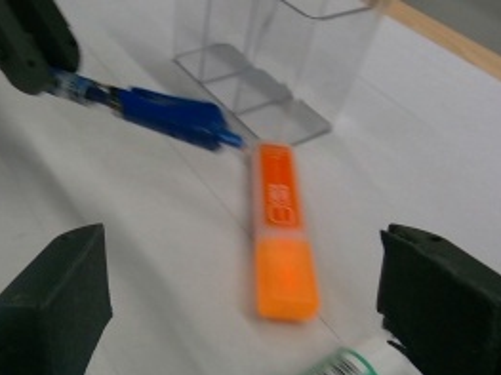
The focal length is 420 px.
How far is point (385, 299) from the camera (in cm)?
9.6
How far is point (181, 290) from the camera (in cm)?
19.6
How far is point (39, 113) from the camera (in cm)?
26.4
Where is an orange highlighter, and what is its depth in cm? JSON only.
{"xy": [286, 297], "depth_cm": 17.8}
